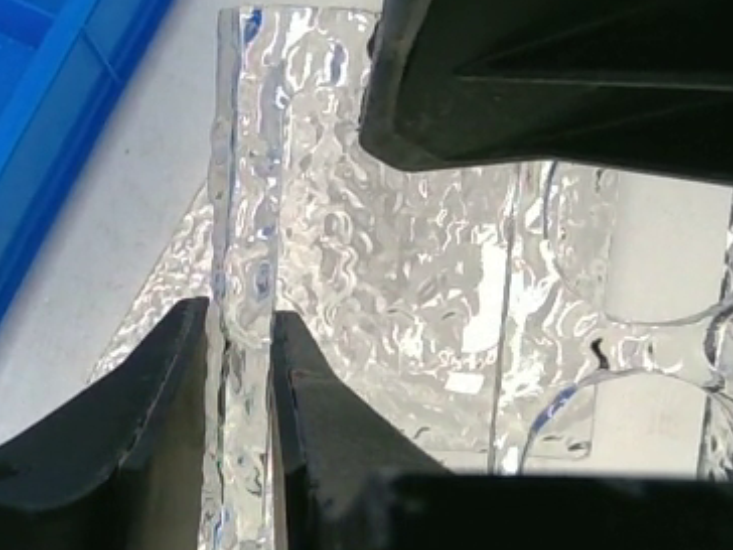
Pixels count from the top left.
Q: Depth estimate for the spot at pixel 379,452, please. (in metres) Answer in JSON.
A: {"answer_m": 0.082}
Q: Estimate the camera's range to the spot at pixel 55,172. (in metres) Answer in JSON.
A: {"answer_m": 0.326}
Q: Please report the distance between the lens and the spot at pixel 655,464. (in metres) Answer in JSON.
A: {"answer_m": 0.350}
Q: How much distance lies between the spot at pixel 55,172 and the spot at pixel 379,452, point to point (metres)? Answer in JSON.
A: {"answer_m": 0.285}
